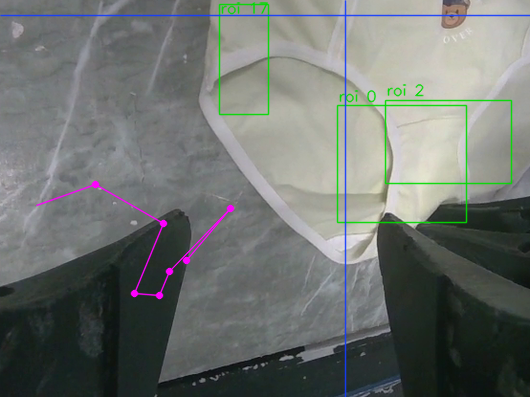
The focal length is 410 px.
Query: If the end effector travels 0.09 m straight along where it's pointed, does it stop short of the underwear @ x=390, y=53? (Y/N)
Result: Y
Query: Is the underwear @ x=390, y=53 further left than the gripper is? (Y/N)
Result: N
